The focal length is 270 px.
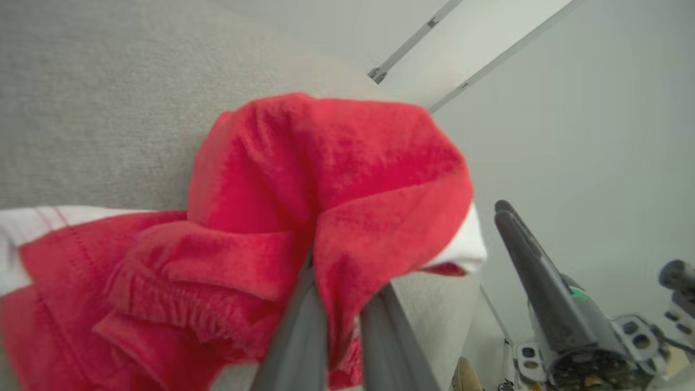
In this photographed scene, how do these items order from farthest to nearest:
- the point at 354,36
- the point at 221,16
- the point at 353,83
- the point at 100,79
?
the point at 354,36
the point at 353,83
the point at 221,16
the point at 100,79

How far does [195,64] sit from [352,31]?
80.6 cm

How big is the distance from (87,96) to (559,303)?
0.836 feet

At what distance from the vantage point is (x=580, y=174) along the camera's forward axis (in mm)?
688

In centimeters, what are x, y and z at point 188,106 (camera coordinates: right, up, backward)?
(-10.8, 6.9, -17.8)

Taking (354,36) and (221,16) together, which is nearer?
(221,16)

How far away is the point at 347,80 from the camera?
49.3 cm

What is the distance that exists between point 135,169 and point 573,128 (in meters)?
0.911

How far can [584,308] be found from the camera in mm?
124

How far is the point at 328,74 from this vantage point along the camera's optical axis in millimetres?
434

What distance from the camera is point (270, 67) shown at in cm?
29.6

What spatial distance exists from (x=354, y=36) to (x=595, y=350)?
0.989 metres

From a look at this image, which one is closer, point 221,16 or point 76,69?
point 76,69

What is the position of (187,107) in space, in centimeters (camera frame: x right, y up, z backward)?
(-10.8, 6.9, -17.7)

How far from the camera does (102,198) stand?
0.117 meters

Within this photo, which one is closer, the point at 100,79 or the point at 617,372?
the point at 617,372

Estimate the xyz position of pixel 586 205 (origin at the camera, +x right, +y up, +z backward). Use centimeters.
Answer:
(64.8, 0.9, -69.4)

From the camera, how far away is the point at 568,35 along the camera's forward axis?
25.16 inches

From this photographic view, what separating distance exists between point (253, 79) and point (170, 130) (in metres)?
0.126

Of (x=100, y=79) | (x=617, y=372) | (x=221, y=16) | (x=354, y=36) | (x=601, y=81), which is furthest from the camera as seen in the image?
(x=354, y=36)

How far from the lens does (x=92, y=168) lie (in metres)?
0.118

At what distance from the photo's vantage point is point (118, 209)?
0.120 metres

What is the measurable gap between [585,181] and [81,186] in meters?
0.949
